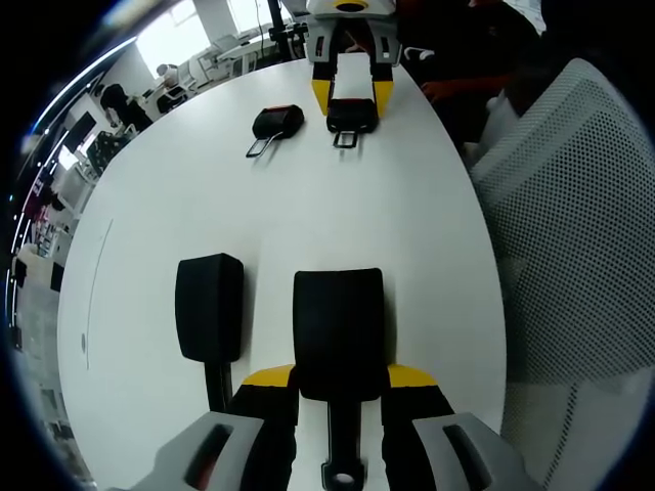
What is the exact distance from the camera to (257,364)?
0.426 ft

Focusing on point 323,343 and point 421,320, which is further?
point 421,320

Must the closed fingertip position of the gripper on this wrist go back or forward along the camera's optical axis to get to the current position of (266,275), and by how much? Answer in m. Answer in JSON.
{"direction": "forward", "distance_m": 0.036}

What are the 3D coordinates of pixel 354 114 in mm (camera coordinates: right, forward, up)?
(17, 186, 150)

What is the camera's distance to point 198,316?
0.388 feet

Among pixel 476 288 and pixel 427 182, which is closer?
pixel 476 288

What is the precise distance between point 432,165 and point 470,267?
0.099 m

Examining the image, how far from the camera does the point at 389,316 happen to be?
0.435 feet

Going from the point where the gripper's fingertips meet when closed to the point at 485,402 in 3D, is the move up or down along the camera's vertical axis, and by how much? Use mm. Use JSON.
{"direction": "down", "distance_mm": 41}

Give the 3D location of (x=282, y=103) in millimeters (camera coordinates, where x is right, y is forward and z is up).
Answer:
(-77, 240, 221)

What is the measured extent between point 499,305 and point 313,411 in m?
0.149

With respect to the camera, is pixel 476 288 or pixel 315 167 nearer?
pixel 476 288

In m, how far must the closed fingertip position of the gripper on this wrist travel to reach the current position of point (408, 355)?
0.042

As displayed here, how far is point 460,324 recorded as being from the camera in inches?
4.87

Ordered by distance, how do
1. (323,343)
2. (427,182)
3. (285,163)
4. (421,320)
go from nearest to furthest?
(323,343) → (421,320) → (427,182) → (285,163)

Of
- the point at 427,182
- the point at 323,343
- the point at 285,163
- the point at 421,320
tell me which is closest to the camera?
the point at 323,343

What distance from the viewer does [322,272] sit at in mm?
114

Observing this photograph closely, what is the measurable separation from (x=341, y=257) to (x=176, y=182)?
24.3 centimetres

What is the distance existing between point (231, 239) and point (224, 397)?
0.412ft

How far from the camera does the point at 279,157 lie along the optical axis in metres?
0.195

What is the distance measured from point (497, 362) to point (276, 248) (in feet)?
0.606

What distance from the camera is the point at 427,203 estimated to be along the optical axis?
0.158 m

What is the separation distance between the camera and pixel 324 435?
10.8 centimetres

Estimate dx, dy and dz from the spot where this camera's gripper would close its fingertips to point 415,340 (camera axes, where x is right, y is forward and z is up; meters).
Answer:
(0.046, 0.010, 0.008)

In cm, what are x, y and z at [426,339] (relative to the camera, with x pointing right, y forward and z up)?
(5.7, 12.4, -5.0)

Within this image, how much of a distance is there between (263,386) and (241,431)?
0.097 ft

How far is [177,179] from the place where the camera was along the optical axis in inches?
8.42
